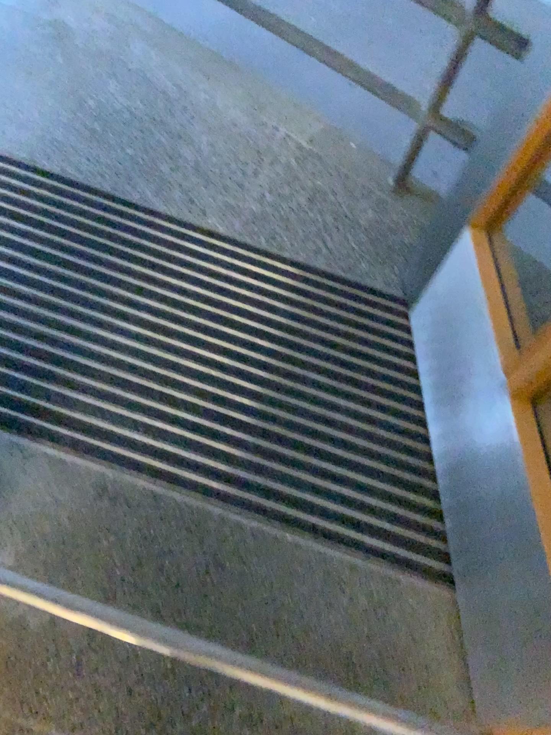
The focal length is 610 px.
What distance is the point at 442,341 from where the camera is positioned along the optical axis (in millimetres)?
1277

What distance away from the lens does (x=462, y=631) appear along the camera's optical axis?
1.11 metres

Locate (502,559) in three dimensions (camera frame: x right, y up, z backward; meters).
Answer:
(0.37, -0.32, -0.99)

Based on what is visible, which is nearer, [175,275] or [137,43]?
[175,275]

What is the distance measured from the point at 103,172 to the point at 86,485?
2.68 feet

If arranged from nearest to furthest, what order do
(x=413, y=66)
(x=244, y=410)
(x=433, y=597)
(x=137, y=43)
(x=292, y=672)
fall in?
(x=292, y=672)
(x=433, y=597)
(x=244, y=410)
(x=137, y=43)
(x=413, y=66)

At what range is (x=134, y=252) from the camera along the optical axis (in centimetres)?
143

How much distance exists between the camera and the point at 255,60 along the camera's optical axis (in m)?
3.31

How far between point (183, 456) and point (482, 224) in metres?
0.73

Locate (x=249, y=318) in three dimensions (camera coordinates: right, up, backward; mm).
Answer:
(-57, 95, -1399)

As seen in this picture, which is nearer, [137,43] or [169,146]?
[169,146]

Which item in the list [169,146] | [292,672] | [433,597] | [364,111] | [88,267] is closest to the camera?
[292,672]

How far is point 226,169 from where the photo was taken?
5.35 feet

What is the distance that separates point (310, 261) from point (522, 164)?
1.93ft

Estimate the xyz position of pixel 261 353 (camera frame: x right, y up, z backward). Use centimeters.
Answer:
(-3, 2, -136)

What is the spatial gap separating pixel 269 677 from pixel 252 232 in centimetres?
99

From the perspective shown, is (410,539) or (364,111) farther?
(364,111)

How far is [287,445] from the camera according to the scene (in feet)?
4.12

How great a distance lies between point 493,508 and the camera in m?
1.02

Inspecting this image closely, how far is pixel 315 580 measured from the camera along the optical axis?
3.71 ft

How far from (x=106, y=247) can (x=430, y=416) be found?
0.83m

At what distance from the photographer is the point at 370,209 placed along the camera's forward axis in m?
1.65

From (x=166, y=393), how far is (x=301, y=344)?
33 cm
